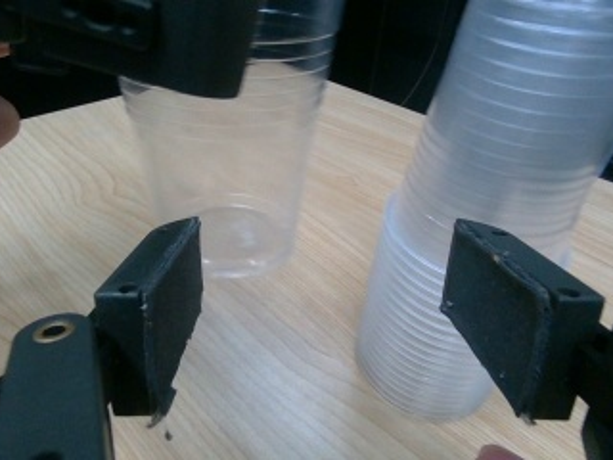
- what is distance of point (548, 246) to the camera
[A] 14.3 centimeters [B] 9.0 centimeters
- A
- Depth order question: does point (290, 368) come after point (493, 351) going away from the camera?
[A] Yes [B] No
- A
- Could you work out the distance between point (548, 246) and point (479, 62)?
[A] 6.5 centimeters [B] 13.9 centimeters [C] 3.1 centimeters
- A
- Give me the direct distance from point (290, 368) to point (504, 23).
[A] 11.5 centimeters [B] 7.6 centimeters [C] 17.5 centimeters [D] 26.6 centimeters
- C
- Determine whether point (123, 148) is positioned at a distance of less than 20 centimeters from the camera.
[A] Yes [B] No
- B
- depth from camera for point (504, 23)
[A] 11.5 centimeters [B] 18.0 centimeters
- A
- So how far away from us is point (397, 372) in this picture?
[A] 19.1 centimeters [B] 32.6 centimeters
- A
